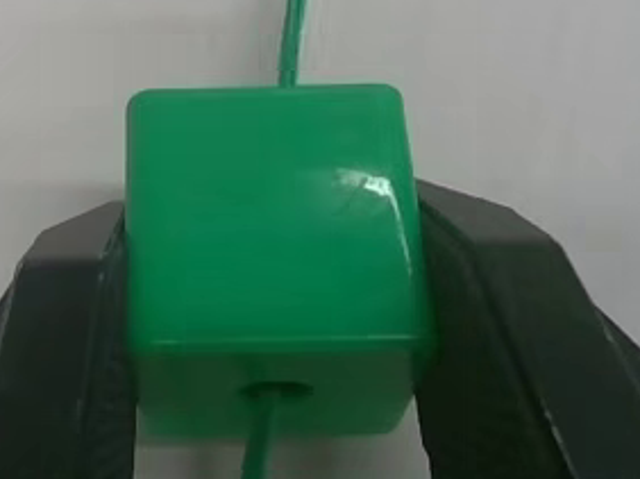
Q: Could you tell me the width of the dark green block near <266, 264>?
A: Roughly 1 inch
